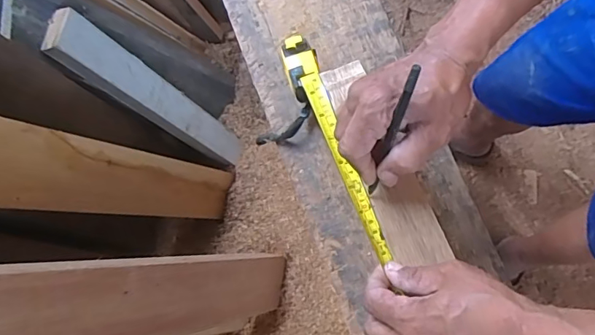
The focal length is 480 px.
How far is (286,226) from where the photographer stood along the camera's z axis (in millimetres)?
994

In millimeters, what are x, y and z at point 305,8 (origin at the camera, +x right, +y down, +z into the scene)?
(11, -202, 610)

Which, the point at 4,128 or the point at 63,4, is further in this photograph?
the point at 63,4

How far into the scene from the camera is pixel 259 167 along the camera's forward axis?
106.4 cm

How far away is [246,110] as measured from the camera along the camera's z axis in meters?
1.13

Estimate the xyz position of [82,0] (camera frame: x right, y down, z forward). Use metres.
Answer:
(-0.352, -0.273, 0.780)

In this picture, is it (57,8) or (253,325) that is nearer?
(57,8)

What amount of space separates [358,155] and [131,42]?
1.999 feet

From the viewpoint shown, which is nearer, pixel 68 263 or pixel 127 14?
pixel 68 263

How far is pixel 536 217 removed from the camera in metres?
1.14

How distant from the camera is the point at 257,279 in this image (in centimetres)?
87.0

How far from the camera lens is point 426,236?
0.44 m

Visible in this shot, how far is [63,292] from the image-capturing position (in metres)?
0.49

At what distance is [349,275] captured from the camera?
0.54 metres

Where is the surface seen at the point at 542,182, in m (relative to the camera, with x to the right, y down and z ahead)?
(0.586, 0.035, 1.160)

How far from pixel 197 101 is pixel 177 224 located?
259mm

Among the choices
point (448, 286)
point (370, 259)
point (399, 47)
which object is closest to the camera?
point (448, 286)

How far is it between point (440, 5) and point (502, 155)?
1.358ft

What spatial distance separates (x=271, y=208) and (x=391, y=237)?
60.0 cm

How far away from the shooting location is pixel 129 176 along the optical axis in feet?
2.47

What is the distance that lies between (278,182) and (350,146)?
2.157ft

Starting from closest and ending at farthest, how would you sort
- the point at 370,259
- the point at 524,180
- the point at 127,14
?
the point at 370,259 → the point at 127,14 → the point at 524,180

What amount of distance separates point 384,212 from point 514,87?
1.221 ft
